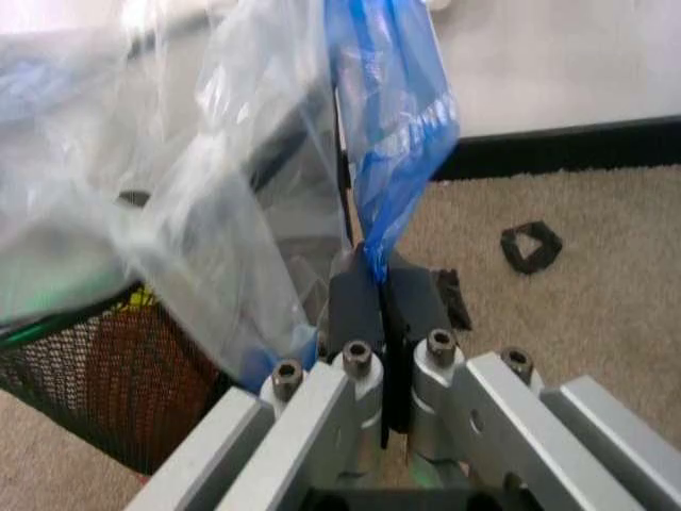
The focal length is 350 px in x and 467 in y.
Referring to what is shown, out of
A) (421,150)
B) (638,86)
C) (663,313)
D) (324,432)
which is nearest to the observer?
(324,432)

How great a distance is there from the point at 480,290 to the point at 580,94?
223 millimetres

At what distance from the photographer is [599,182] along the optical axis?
44.2cm

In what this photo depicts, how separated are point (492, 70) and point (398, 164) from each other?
1.270ft

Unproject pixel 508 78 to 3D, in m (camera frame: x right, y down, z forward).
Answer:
(0.212, -0.168, 0.425)

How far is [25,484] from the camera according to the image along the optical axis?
1.249 ft

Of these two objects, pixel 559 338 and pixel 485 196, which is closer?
pixel 559 338

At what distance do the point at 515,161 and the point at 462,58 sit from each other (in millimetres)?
135

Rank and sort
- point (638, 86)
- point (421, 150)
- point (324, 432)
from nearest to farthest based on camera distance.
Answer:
point (324, 432) → point (421, 150) → point (638, 86)

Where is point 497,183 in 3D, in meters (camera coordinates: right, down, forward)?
(0.226, -0.079, 0.485)

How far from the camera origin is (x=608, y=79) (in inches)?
15.80

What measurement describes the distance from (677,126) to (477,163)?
224mm

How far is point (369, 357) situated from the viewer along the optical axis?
8.5 centimetres

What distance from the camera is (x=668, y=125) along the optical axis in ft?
1.34

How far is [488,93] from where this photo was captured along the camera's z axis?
0.44 metres

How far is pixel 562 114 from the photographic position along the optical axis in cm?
43.3

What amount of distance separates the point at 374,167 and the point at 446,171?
1.377ft

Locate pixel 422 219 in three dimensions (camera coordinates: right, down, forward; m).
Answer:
(0.120, -0.041, 0.482)

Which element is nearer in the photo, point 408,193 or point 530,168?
point 408,193

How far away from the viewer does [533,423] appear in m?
0.06

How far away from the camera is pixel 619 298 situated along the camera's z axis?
34.8cm

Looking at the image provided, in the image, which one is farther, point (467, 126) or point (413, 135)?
point (467, 126)
